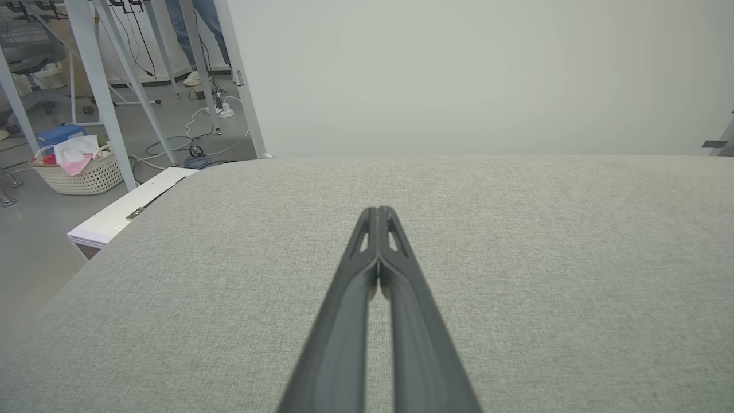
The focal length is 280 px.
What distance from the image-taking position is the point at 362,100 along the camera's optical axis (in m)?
0.663

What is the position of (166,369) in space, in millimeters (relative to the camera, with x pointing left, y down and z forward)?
(152, 132, 204)

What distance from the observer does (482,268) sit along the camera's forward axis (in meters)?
0.259

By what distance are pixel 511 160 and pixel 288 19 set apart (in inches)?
20.42

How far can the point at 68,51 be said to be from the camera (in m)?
1.812

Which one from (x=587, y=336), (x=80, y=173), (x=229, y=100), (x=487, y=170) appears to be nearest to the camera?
(x=587, y=336)

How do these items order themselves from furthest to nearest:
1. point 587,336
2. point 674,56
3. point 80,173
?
point 80,173 → point 674,56 → point 587,336

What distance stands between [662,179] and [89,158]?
1.664 meters

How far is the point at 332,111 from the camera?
68.4 cm

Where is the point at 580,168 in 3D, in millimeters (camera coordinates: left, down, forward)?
(-320, -42, 412)

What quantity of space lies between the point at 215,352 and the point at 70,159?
1.406 meters

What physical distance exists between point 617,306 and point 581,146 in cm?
61.2

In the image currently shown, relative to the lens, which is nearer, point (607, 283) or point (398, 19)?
point (607, 283)

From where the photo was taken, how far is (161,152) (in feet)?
4.674

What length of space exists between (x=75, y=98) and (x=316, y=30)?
2404mm

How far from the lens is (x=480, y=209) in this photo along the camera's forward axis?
1.078 feet

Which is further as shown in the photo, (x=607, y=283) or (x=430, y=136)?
(x=430, y=136)

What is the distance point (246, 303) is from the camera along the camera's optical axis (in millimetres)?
245

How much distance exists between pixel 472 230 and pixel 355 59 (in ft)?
1.573

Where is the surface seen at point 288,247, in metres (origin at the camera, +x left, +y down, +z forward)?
(0.083, 0.054, 0.294)

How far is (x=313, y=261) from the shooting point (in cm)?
27.7

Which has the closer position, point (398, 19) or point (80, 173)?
point (398, 19)

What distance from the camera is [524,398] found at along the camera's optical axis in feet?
0.587
